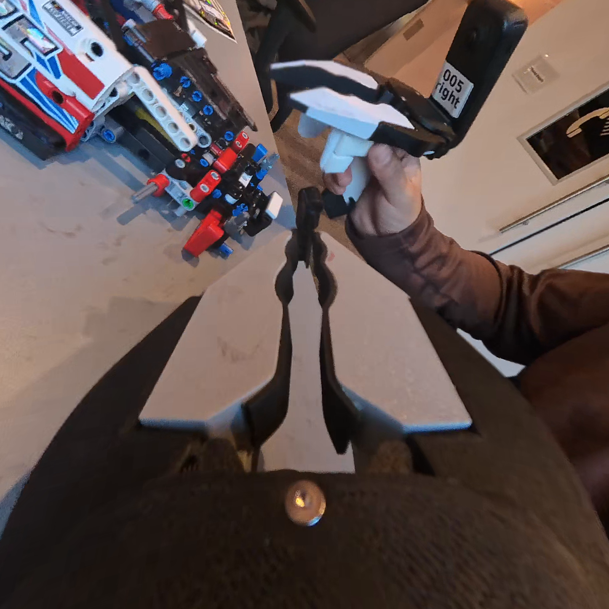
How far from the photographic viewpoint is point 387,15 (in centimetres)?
80.7

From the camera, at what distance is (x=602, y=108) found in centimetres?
196.8

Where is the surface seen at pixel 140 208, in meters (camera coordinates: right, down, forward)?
(-0.083, -0.051, 0.167)

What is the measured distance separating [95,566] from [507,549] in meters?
0.05

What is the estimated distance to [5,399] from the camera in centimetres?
10.4

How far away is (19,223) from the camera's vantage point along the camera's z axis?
12.3 cm

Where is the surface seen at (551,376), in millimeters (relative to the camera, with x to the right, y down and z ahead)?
(242, 64, 342)

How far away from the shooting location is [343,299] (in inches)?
3.74

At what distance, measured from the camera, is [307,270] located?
264 millimetres

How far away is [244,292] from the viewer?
0.319ft

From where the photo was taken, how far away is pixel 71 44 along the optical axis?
118 millimetres

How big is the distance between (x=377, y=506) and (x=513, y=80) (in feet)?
10.67

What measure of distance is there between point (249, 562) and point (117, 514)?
20 mm

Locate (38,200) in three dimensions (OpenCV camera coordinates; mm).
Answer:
(-106, -43, 131)

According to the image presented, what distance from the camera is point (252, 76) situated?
346 mm

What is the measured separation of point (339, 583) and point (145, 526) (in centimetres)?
2.7
